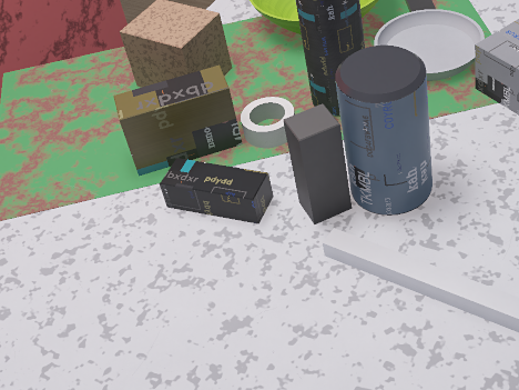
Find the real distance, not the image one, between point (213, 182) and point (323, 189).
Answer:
9 centimeters
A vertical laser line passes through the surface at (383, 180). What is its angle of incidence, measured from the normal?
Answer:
90°
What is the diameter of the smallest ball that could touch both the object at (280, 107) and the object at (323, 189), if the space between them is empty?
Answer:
7 centimeters
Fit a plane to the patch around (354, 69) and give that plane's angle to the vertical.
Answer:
90°
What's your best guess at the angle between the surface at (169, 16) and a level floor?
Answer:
0°
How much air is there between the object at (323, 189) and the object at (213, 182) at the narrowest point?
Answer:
2 centimeters
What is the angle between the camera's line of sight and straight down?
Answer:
46°
